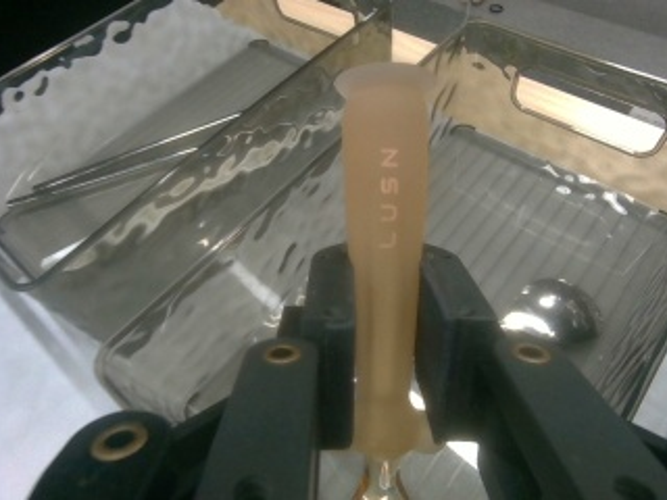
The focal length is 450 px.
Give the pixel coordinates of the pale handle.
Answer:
(380,209)

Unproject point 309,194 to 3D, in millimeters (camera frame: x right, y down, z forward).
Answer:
(-11, -27, 219)

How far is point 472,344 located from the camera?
0.07 metres

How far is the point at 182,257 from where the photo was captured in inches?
9.73

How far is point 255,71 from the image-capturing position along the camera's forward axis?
0.38 metres

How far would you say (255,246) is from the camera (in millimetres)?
206

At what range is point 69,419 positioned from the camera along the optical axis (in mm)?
232

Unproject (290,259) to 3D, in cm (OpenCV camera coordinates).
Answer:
(-2.2, 0.5, 23.6)

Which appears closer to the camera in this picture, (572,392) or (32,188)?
(572,392)

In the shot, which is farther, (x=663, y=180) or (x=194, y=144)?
(x=194, y=144)

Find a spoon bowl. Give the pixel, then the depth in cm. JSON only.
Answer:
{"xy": [551, 307], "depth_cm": 23.2}

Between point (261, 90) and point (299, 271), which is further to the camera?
point (261, 90)

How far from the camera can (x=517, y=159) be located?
293mm

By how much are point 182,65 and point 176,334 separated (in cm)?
25.3

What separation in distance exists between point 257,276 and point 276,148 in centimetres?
8.3

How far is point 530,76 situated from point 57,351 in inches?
12.23

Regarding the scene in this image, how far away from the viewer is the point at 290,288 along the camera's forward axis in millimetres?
251

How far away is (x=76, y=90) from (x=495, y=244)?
291mm

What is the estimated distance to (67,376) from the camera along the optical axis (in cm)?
24.5
